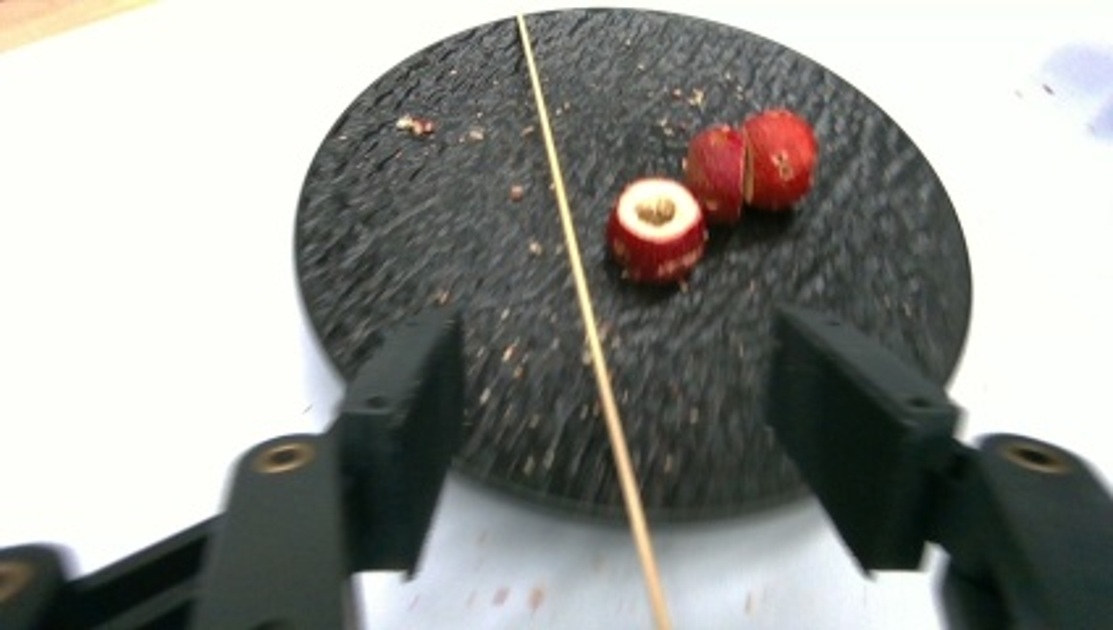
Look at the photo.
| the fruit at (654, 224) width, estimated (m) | 0.029 |
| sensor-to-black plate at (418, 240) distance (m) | 0.178 |
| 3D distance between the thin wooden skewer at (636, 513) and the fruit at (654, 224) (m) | 0.085 |
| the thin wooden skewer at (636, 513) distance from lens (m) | 0.129 |
